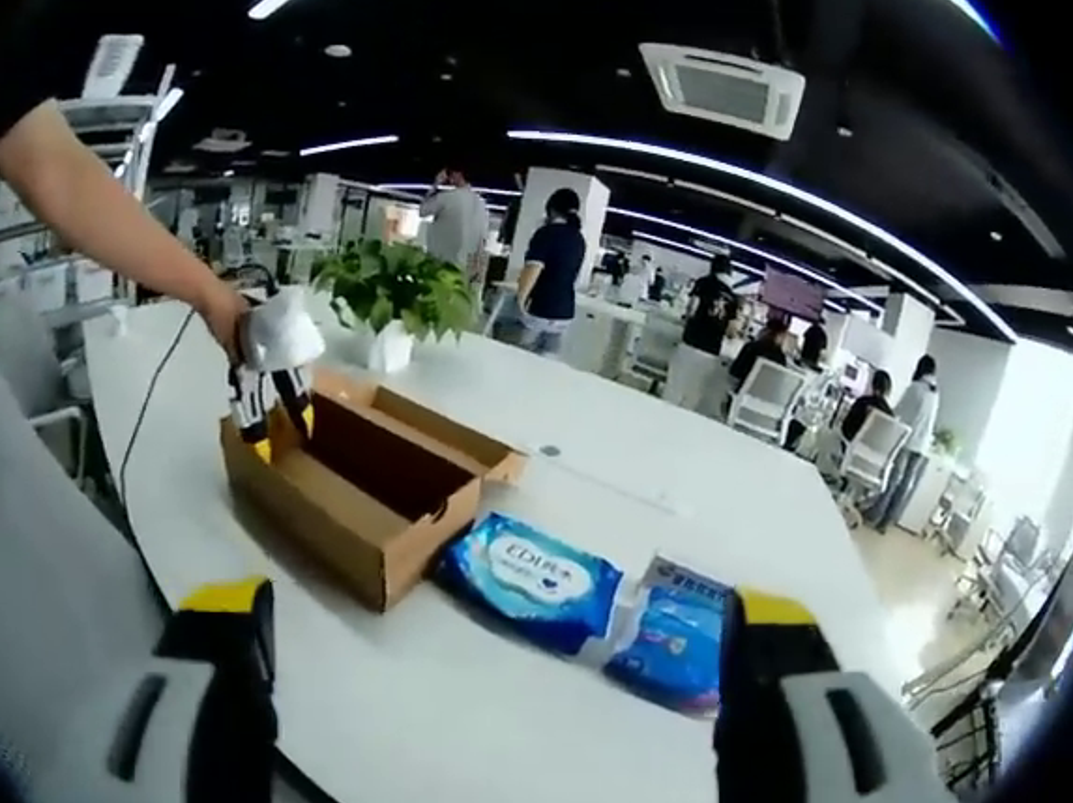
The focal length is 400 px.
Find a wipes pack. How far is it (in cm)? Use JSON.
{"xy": [532, 579], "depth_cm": 35.5}
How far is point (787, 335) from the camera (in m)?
2.42
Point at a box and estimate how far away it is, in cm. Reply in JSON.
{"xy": [371, 485], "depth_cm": 48.6}
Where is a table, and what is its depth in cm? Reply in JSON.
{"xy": [667, 467], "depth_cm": 71.8}
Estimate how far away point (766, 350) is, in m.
2.32
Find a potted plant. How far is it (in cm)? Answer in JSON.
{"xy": [396, 289], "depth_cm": 78.1}
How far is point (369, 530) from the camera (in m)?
0.41
